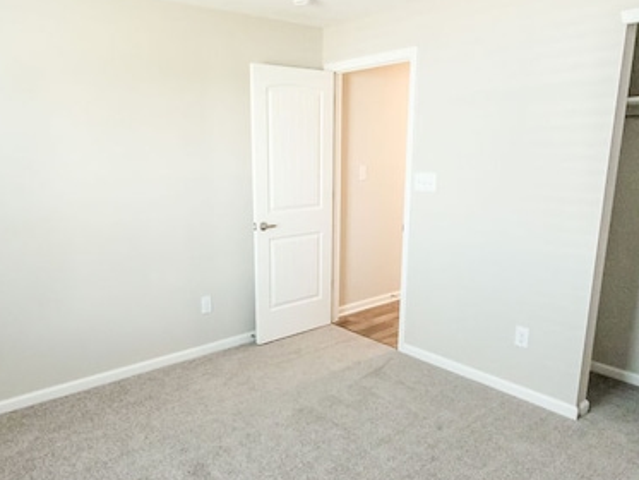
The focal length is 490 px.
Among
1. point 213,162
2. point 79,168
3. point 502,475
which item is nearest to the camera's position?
point 502,475

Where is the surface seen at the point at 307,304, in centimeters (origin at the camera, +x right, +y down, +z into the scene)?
(-11, 53, 397)

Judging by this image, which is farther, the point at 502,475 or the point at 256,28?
the point at 256,28

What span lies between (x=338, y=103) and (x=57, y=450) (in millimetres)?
3036

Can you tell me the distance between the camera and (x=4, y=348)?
2557 mm

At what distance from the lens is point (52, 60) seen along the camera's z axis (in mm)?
2545

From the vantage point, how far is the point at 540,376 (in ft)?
9.56

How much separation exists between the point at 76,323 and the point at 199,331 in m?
0.88

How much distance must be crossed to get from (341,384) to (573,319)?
134cm

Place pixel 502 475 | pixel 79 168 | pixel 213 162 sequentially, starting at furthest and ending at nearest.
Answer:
pixel 213 162
pixel 79 168
pixel 502 475

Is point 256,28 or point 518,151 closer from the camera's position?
point 518,151

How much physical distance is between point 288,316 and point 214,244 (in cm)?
87

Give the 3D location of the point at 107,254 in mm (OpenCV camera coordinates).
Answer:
(-1303, 90, 2876)

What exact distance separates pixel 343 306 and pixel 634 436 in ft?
7.62

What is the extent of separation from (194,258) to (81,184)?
0.90 metres

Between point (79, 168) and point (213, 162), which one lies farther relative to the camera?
point (213, 162)

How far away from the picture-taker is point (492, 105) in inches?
117

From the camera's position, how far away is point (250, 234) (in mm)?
3603

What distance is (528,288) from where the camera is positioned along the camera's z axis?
2935mm

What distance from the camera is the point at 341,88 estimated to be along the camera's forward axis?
3971 mm

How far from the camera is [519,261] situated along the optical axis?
2.95 meters

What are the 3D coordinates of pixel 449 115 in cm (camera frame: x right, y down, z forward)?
(78, -76, 317)

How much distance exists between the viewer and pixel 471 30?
9.81 feet
